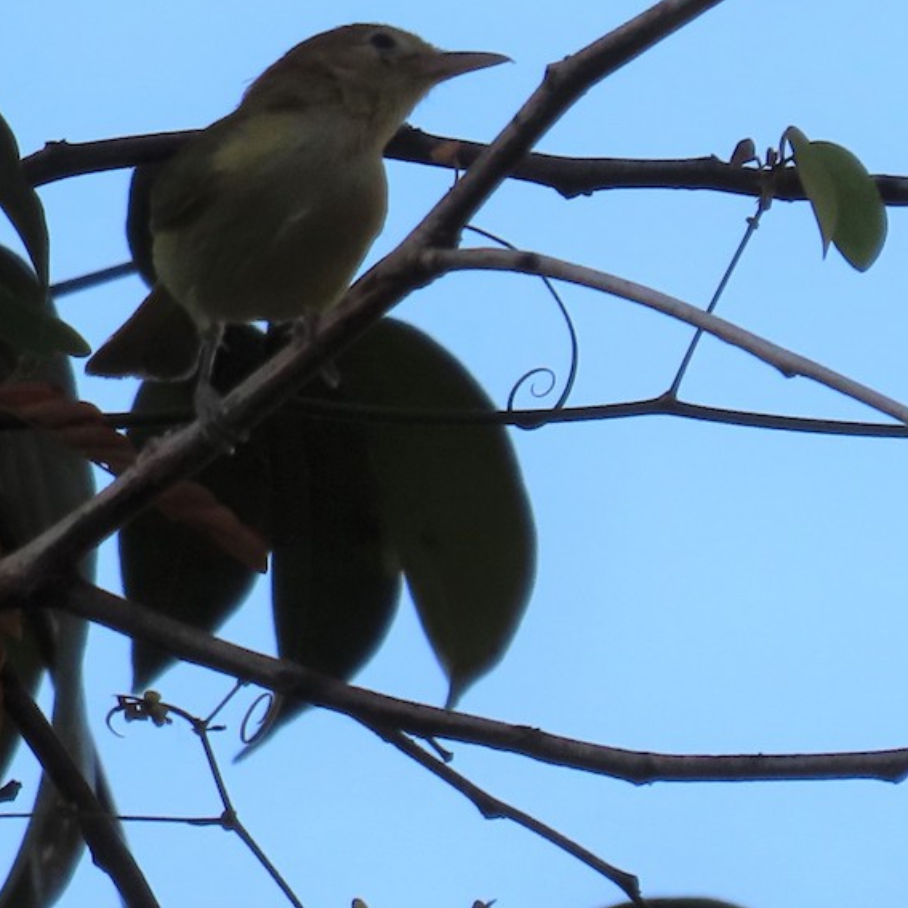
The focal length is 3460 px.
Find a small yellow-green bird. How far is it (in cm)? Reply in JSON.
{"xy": [276, 199], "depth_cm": 76.2}
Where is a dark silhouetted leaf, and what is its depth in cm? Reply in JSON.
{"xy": [23, 516], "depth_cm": 63.6}
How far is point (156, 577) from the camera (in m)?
0.67
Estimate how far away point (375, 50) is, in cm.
84.2
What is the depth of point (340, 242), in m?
0.77
